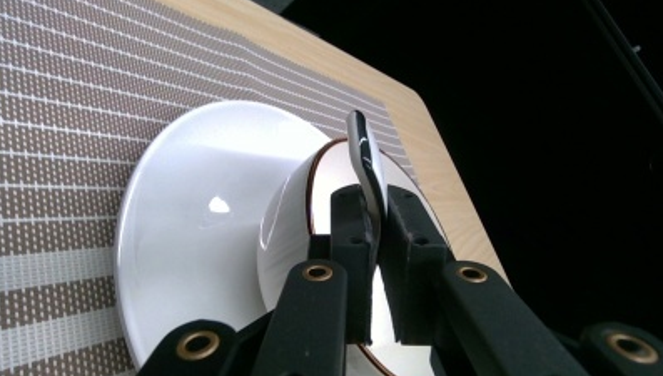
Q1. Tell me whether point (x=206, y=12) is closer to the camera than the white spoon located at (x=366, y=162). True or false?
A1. false

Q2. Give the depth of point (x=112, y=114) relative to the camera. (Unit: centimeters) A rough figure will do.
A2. 17cm

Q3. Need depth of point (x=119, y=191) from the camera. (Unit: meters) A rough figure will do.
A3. 0.15m

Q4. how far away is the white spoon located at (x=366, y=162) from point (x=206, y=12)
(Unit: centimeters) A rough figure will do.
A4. 22cm

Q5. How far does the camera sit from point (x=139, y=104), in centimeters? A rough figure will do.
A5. 18cm

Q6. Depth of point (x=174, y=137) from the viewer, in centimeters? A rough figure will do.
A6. 17cm

